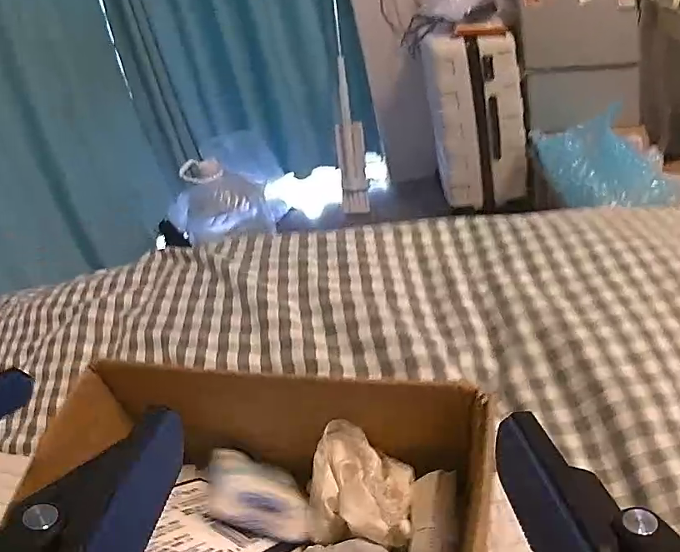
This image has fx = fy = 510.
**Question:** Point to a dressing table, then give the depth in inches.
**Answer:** I can't spot any dressing table.

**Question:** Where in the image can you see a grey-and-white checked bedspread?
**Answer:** (x=676, y=353)

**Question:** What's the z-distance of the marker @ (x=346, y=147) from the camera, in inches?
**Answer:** I don't see any marker in this image.

